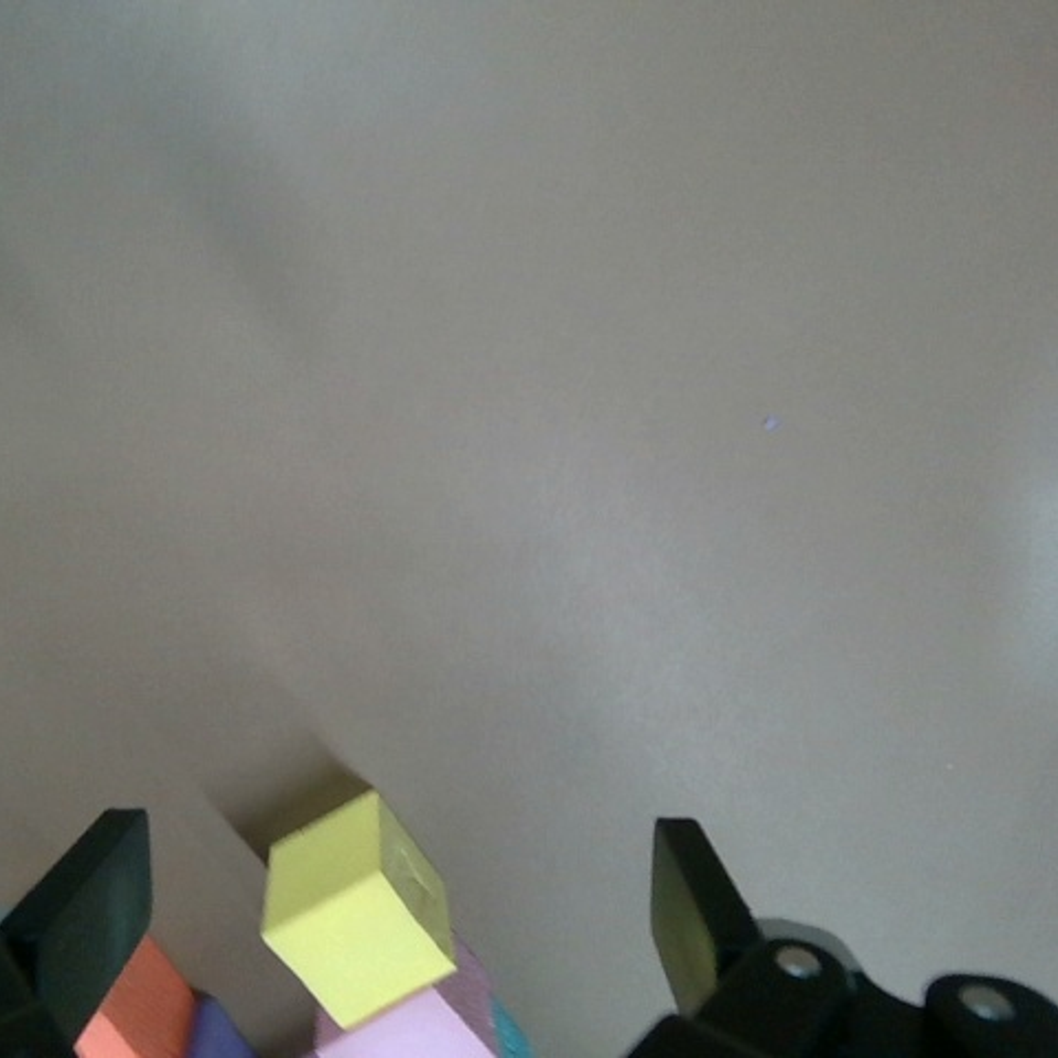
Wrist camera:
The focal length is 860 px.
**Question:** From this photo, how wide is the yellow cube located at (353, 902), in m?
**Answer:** 0.082 m

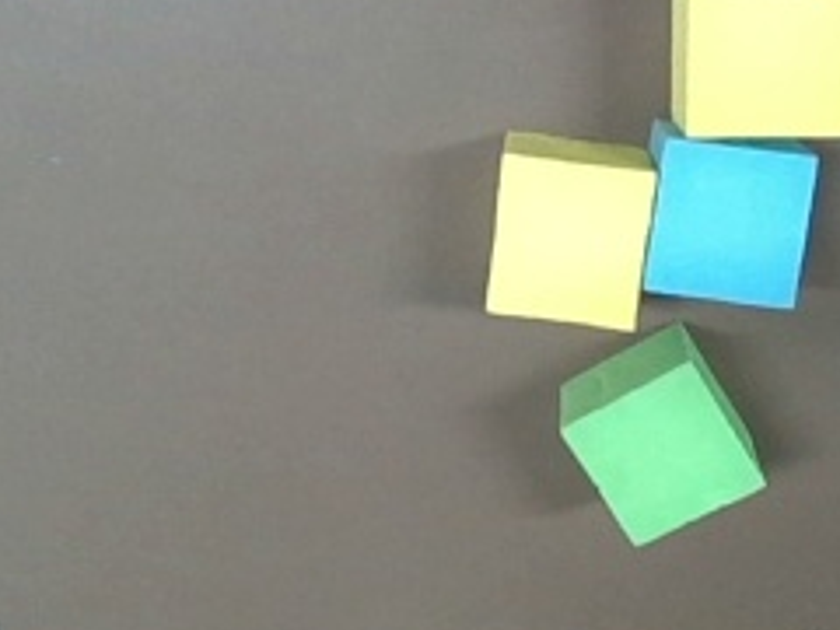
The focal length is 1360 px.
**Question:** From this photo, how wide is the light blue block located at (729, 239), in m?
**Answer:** 0.059 m

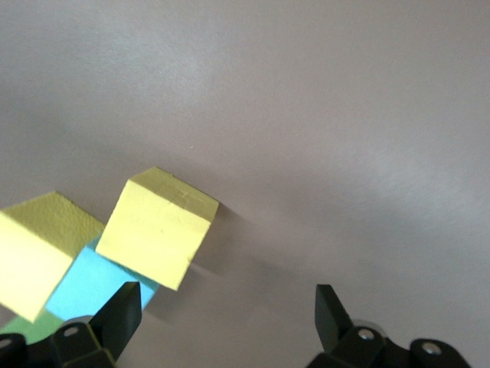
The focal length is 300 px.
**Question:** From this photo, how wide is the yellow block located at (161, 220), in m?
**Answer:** 0.062 m

